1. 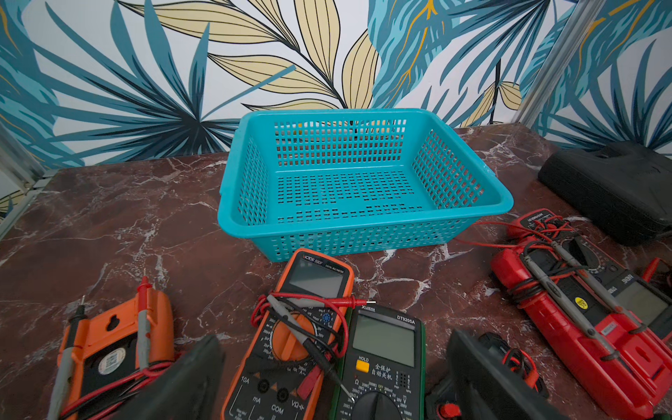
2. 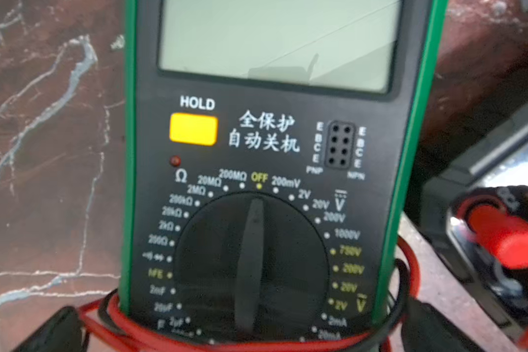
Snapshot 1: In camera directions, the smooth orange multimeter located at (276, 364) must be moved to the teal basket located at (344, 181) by 71 millimeters right, 182 millimeters up and 245 millimeters forward.
